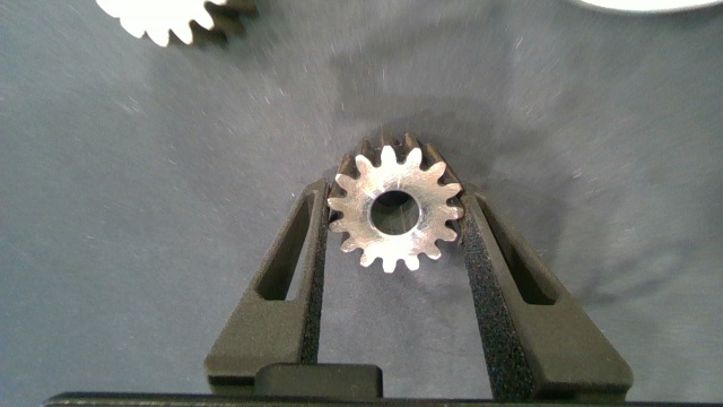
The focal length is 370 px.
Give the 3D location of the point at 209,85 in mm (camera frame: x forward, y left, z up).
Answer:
(135, 56, 43)

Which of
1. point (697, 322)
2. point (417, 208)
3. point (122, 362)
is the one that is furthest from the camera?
point (122, 362)

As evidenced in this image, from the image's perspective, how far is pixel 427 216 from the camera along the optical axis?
0.388 feet

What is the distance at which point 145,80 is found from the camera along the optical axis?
0.446 ft

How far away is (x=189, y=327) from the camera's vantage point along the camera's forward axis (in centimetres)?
17.4

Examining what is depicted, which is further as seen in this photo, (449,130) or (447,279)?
(447,279)

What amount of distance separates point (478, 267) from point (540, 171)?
0.194 feet

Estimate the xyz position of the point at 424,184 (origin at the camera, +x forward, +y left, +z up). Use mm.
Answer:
(114, -20, 6)

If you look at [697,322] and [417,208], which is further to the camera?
[697,322]

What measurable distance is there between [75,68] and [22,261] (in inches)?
3.89

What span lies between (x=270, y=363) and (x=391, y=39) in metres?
0.11

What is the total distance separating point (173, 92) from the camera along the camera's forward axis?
136mm

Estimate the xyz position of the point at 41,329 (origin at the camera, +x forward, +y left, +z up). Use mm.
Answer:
(183, 161, -64)

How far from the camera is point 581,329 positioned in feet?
0.23

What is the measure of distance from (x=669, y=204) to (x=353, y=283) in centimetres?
12.6

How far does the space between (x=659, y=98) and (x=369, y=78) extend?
9.9cm

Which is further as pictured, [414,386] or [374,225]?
[414,386]

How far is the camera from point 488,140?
13.3 centimetres

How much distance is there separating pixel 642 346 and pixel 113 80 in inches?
9.55

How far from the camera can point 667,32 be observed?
0.12m

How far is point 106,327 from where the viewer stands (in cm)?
17.9

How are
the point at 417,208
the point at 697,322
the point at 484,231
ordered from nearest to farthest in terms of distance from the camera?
1. the point at 484,231
2. the point at 417,208
3. the point at 697,322

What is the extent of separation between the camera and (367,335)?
0.17 m
